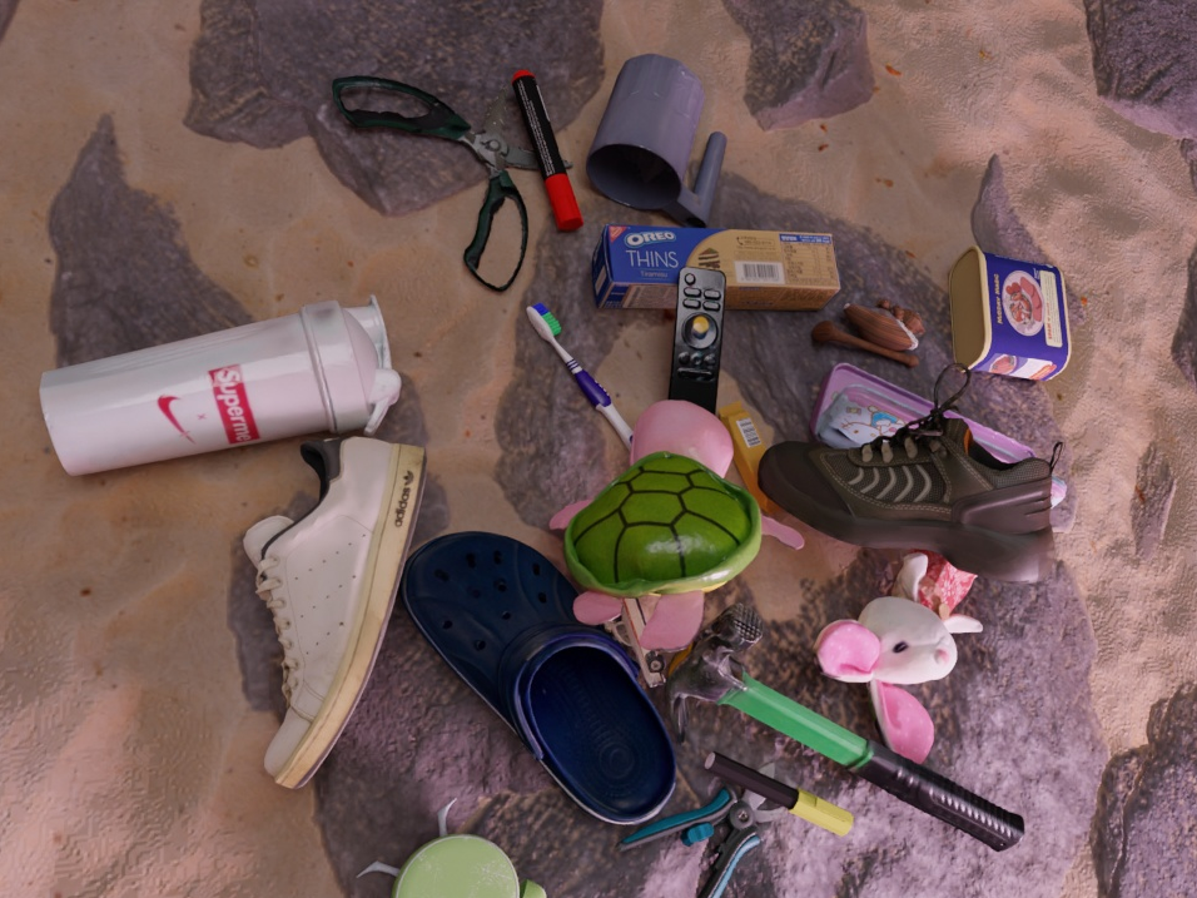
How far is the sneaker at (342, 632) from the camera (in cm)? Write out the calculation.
Opposite edges: (369, 437), (278, 785)
True span parallel to the image plane: about 24.0 cm
Apparent span = sqrt((369 - 278)^2 + (785 - 437)^2) = 360 px
Focal length: about 1150 px
Distance from the camera = focal length * true span / apparent span = 1150 * 24.0 / 360 = 76.7 cm
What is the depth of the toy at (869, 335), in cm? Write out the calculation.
Opposite edges: (811, 331), (918, 358)
True span parallel to the image plane: about 9.9 cm
Apparent span = sqrt((918 - 811)^2 + (358 - 331)^2) = 110 px
Distance from the camera = focal length * true span / apparent span = 1150 * 9.9 / 110 = 103.5 cm
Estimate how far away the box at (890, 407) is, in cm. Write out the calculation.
Opposite edges: (821, 394), (1061, 503)
True span parallel to the image plane: about 22.5 cm
Apparent span = sqrt((1061 - 821)^2 + (503 - 394)^2) = 264 px
Distance from the camera = focal length * true span / apparent span = 1150 * 22.5 / 264 = 98.0 cm
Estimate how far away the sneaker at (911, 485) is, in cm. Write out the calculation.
Opposite edges: (759, 460), (1053, 534)
True span parallel to the image plane: about 23.0 cm
Apparent span = sqrt((1053 - 759)^2 + (534 - 460)^2) = 303 px
Distance from the camera = focal length * true span / apparent span = 1150 * 23.0 / 303 = 87.3 cm
